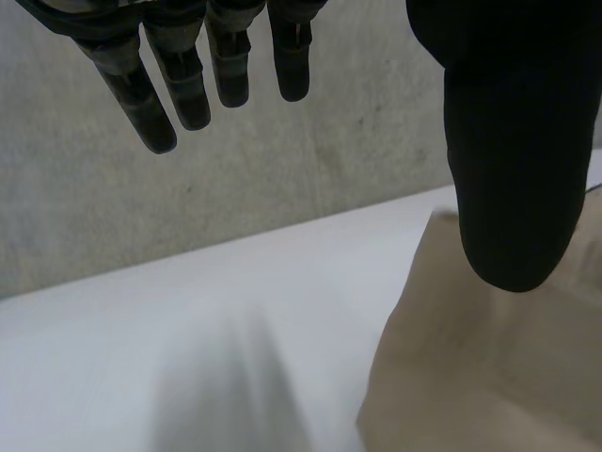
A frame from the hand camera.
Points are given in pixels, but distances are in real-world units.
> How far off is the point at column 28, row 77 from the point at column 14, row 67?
1.9 centimeters
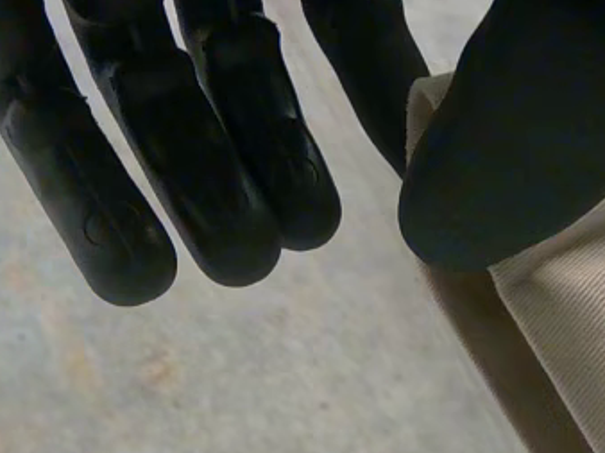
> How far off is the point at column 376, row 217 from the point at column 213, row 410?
22.3 centimeters
